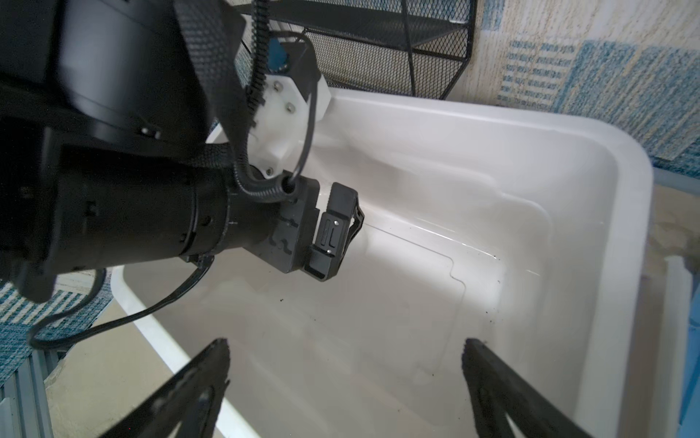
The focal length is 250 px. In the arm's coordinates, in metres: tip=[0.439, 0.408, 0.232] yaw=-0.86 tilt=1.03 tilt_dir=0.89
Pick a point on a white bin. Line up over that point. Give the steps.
White bin: at (624, 246)
Going straight down, the gripper lands at: (400, 367)
Error right in the image: about 0.125 m
Error up in the image: about 0.041 m
Image right, in the arm's axes = (cos(yaw), sin(yaw)) = (cos(-0.86), sin(-0.86)) = (0.652, -0.758)
Image up, in the arm's axes = (-sin(yaw), cos(yaw)) = (0.758, 0.652)
Move = error right * image right + error up * image up = 0.125 * (0.652, -0.758) + 0.041 * (0.758, 0.652) = (0.113, -0.068) m
Target = tip + move = (0.439, 0.408) + (0.113, -0.068) = (0.552, 0.340) m
Distance to move = sqrt(0.113^2 + (-0.068)^2) = 0.132 m
Lined up to begin with (within 0.02 m)? 0.132 >= 0.02, so no
